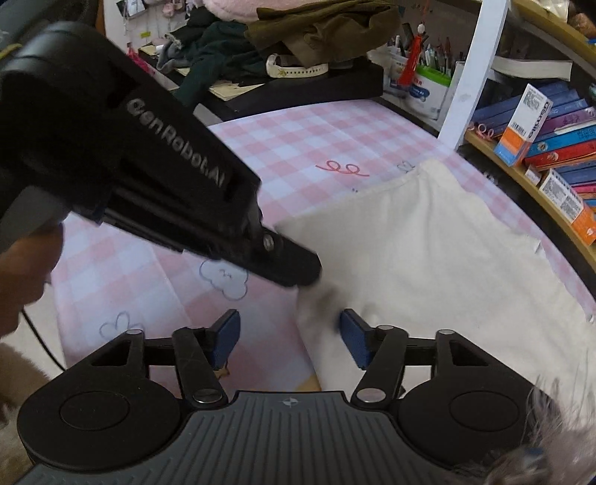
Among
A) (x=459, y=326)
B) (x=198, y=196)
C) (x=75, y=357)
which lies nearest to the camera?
(x=198, y=196)

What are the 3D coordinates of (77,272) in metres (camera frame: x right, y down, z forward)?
(-0.189, 0.022, 0.197)

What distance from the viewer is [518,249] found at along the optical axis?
269 millimetres

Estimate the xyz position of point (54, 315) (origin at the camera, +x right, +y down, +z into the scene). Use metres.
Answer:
(-0.197, 0.057, 0.169)

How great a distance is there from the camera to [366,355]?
95 millimetres

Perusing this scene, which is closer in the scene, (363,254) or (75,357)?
(75,357)

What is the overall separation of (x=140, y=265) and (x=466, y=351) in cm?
22.8

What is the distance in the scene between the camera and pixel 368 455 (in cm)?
3.9

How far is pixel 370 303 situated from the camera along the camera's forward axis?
0.679 feet

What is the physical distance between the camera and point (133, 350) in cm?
7.0

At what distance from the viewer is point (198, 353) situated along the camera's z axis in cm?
7.3

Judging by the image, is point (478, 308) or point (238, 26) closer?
point (478, 308)

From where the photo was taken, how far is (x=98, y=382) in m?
0.053

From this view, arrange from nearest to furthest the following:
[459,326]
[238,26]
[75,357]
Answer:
[75,357], [459,326], [238,26]

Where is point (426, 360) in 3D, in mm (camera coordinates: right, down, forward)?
(45, 37, 77)

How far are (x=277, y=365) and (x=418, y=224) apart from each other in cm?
20.5

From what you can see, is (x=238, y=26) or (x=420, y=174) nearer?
(x=420, y=174)

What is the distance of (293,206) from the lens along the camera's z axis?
10.60 inches

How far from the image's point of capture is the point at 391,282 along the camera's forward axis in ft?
0.734

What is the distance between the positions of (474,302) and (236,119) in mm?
385

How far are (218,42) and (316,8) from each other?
0.194 meters

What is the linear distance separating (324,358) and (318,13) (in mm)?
488

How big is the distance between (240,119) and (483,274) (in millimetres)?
379
